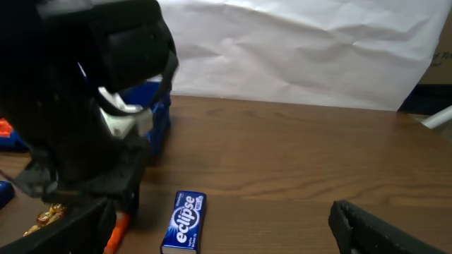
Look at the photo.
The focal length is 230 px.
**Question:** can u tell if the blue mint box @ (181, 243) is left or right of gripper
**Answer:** Left

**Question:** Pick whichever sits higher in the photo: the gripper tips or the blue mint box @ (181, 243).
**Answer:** The gripper tips

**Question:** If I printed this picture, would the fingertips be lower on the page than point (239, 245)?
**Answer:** No

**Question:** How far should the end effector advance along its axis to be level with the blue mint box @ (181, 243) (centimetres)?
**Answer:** 7.5 cm

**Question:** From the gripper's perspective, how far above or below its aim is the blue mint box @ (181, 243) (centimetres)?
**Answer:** Down: 13.6 cm

